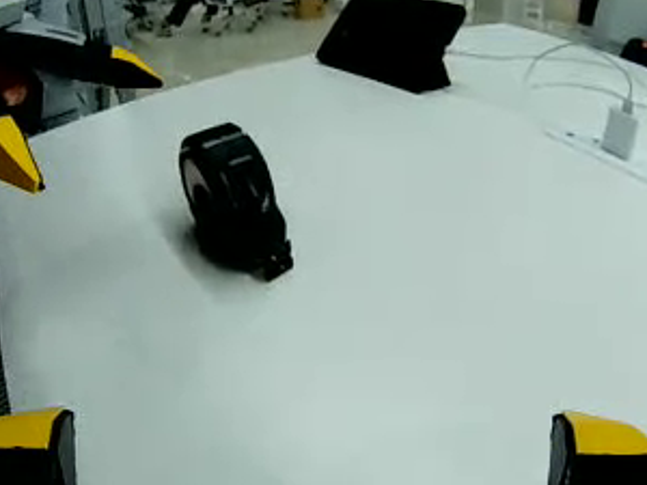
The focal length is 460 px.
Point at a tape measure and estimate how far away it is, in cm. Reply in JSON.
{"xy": [238, 220], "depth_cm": 29.7}
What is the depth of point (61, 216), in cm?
38.0
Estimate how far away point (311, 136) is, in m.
0.490
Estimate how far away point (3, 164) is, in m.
0.193
